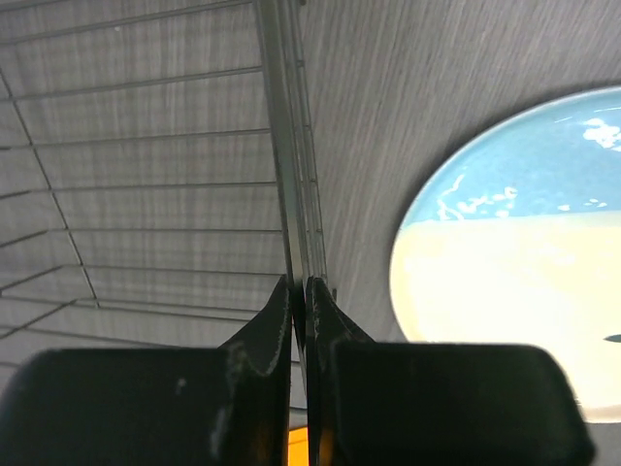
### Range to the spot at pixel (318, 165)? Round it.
9 inches

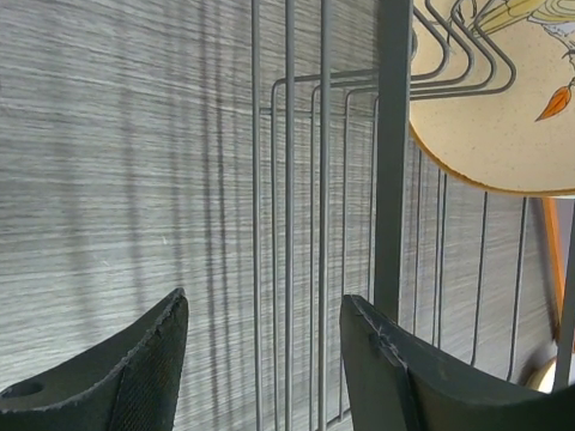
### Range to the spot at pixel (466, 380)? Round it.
3 inches

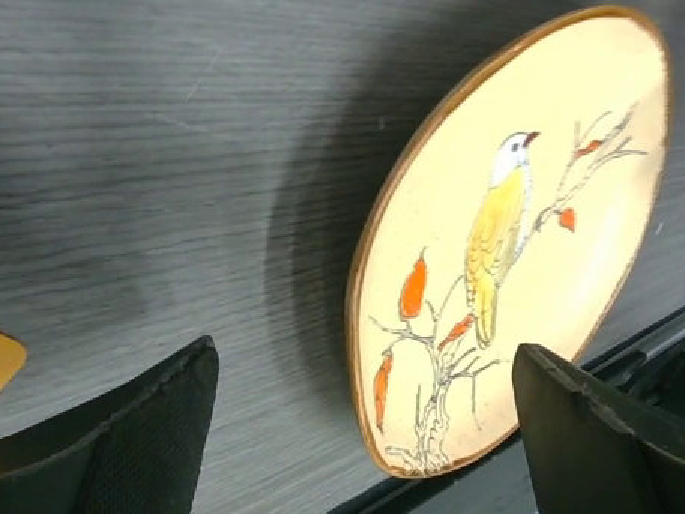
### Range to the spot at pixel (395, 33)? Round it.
7 inches

